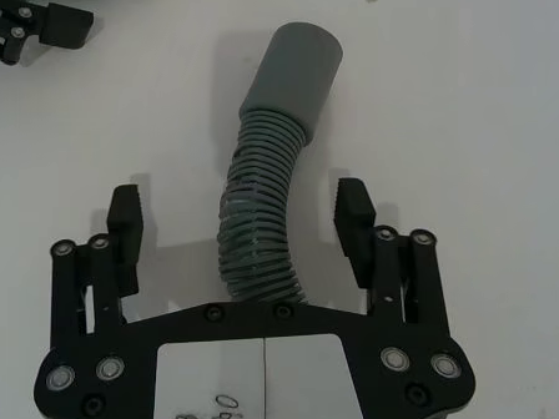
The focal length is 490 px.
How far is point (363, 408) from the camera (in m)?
0.095
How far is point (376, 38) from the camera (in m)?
0.180
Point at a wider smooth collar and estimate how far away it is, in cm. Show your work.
Pixel: (300, 77)
Endpoints: (259, 65), (328, 91)
Size in the image = √((328 − 259)² + (91 − 65)²) = 74 px
Actual size ≈ 2.4 cm
Depth = focal length × actual size / size in the image = 490 × 2.4 / 74 = 15.9 cm
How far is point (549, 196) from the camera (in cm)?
15.3
